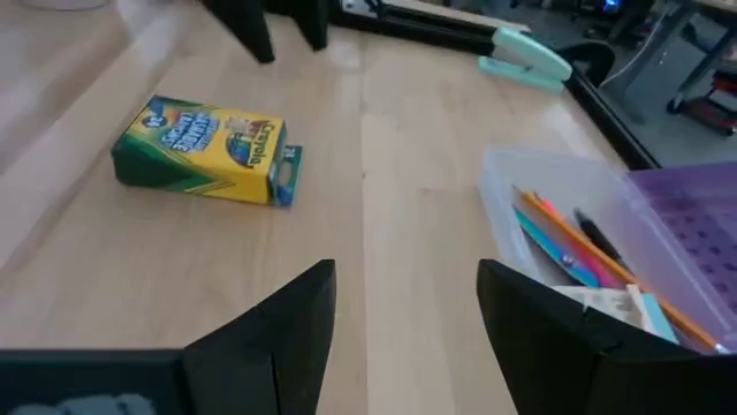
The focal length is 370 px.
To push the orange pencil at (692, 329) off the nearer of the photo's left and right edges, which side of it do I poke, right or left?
Left.
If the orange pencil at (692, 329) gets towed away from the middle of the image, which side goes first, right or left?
Right.
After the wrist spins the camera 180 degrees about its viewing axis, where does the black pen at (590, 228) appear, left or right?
Left.
